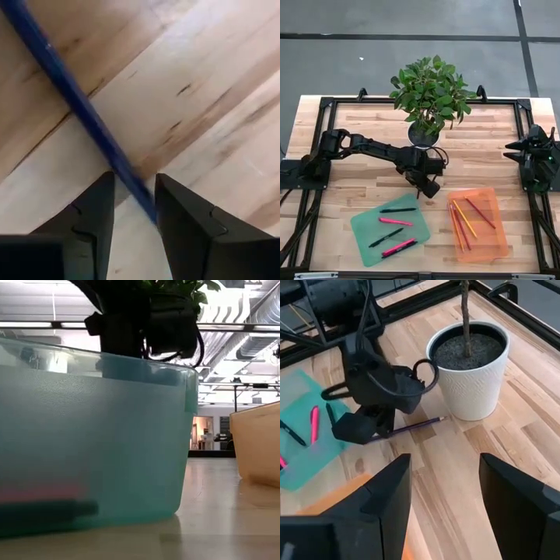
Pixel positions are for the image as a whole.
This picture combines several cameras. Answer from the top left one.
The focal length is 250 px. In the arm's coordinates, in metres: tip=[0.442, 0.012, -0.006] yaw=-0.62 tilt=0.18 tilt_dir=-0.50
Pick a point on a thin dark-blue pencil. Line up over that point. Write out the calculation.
Thin dark-blue pencil: at (68, 85)
Where the gripper would land: (138, 185)
Error right in the image ≈ -0.028 m
Error up in the image ≈ 0.044 m
Image right, in the arm's axes = (cos(yaw), sin(yaw)) = (cos(-0.62), sin(-0.62)) = (0.814, -0.581)
Image up, in the arm's axes = (-sin(yaw), cos(yaw)) = (0.581, 0.814)
Move = error right × image right + error up × image up = -0.028 × (0.814, -0.581) + 0.044 × (0.581, 0.814) = (0.003, 0.052) m
Target = tip + move = (0.442, 0.012) + (0.003, 0.052) = (0.445, 0.064) m
Distance to move = √(0.003² + 0.052²) = 0.052 m
Lined up already (within 0.02 m)? 0.052 ≥ 0.02, so no
